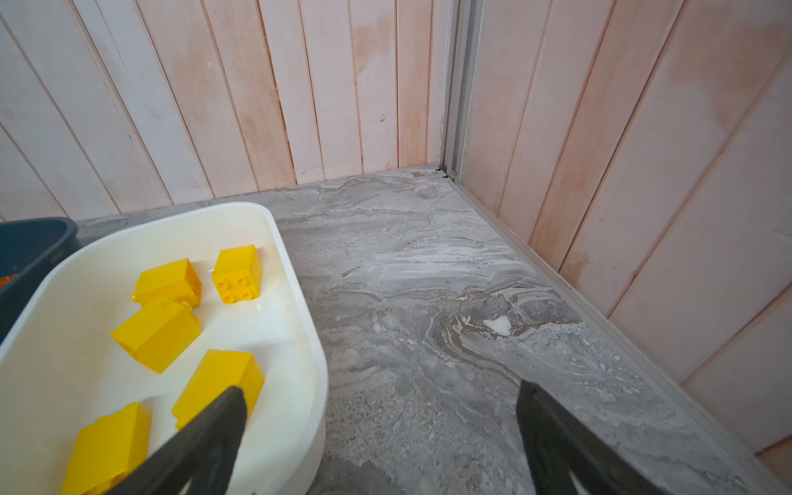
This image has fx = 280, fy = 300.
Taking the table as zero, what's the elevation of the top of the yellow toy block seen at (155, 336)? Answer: around 0.036 m
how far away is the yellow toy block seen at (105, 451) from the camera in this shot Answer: around 0.157 m
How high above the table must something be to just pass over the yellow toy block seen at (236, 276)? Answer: around 0.036 m
